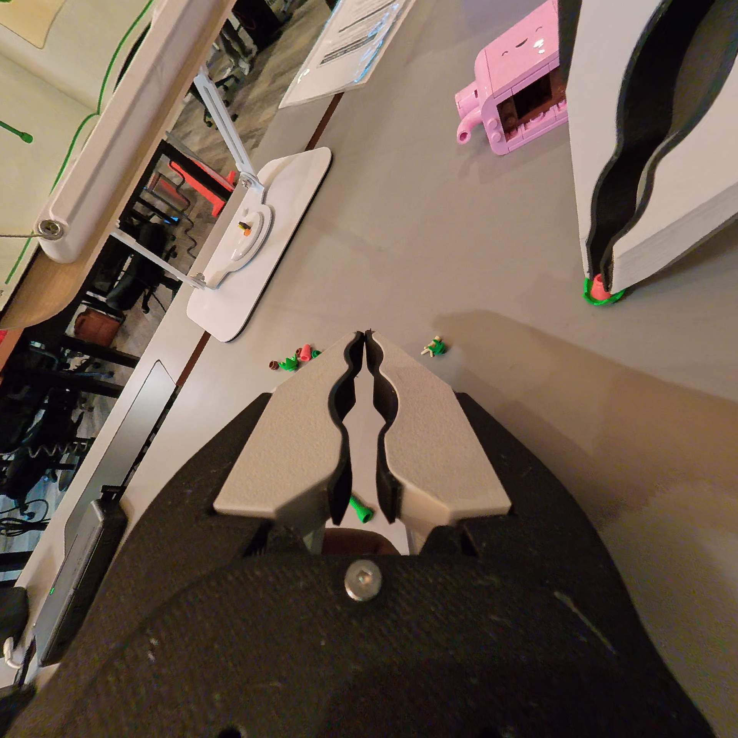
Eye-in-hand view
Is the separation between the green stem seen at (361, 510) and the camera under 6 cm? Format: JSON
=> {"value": false}
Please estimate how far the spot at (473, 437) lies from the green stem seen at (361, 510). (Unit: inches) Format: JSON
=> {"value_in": 4}
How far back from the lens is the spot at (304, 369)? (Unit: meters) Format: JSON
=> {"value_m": 0.11}
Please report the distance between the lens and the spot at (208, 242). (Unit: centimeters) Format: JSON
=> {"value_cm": 45}
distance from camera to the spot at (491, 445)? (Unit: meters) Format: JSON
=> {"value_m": 0.08}
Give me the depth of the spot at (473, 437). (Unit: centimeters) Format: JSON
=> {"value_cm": 8}
